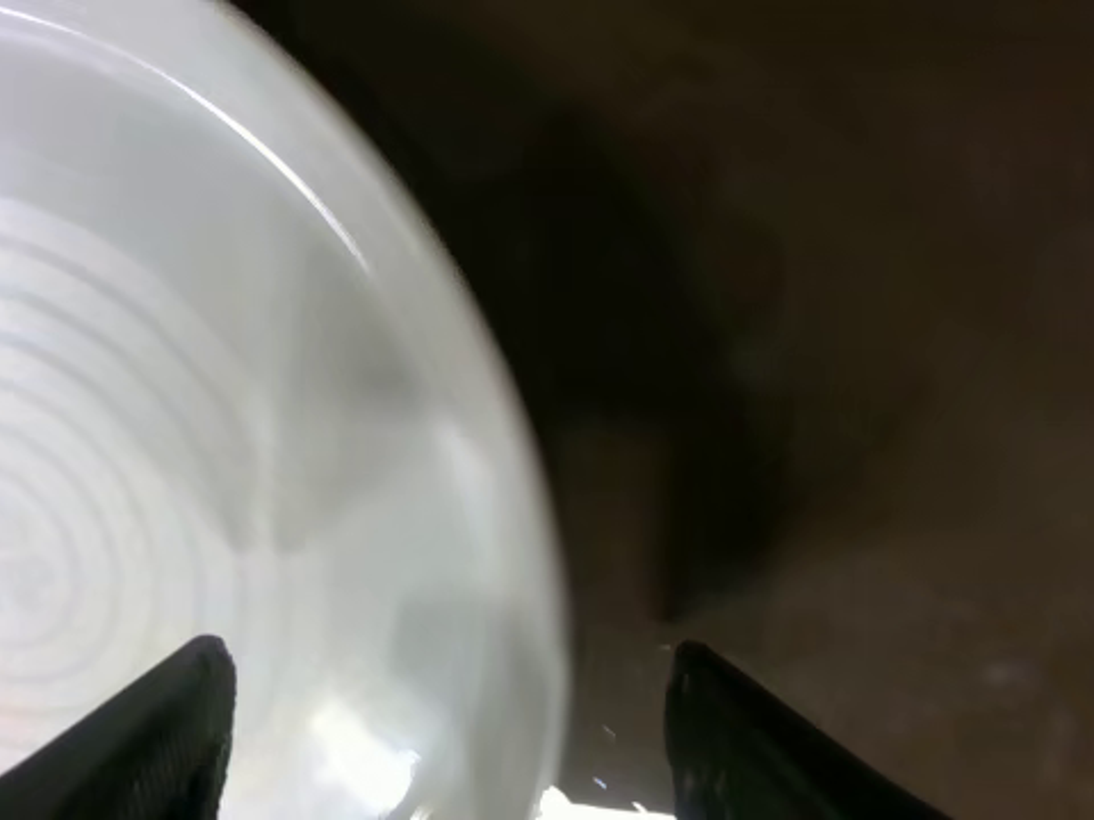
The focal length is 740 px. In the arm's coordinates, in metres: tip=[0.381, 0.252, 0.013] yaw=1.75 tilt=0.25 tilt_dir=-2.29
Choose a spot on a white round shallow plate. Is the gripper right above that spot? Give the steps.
White round shallow plate: pixel (144, 431)
Where the gripper would land: (459, 623)
Error right in the image ≈ -0.048 m
Error up in the image ≈ 0.027 m
Image right, in the arm's axes = (cos(yaw), sin(yaw)) = (cos(1.75), sin(1.75)) = (-0.178, 0.984)
Image up, in the arm's axes = (-sin(yaw), cos(yaw)) = (-0.984, -0.178)
Move = error right · image right + error up · image up = -0.048 · (-0.178, 0.984) + 0.027 · (-0.984, -0.178) = (-0.018, -0.052) m
New position = tip + move = (0.381, 0.252) + (-0.018, -0.052) = (0.363, 0.200) m
Length of the move = √((-0.018)² + (-0.052)²) = 0.055 m
Lined up (within 0.02 m)? 0.055 ≥ 0.02, so no
